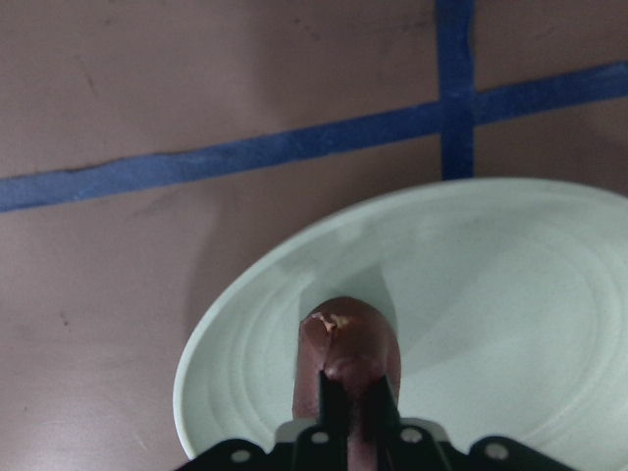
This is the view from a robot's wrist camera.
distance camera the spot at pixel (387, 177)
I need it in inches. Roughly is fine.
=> roughly 6 inches
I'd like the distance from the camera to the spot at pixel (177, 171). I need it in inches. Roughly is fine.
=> roughly 5 inches
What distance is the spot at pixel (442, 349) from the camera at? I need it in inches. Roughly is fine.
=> roughly 7 inches
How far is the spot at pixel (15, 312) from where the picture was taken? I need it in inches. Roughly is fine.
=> roughly 6 inches
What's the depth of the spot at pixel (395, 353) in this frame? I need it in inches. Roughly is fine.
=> roughly 6 inches
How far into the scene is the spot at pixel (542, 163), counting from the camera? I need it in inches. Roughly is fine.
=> roughly 6 inches
